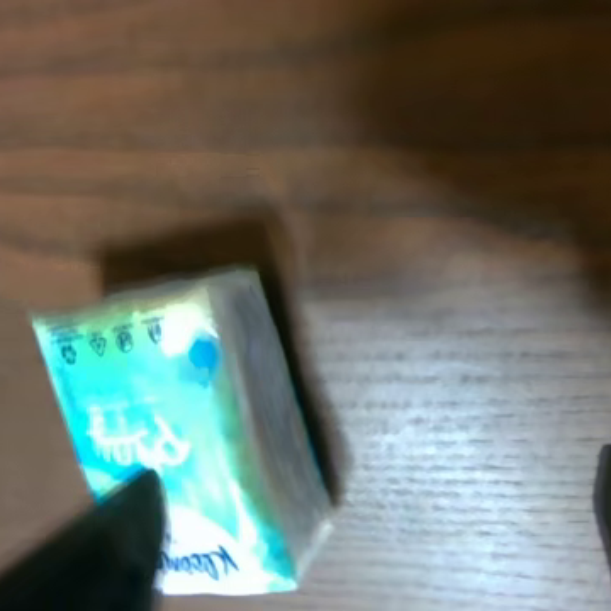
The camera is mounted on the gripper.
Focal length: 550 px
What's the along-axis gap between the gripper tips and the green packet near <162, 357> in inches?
1.1 in
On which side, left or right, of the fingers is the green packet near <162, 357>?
left
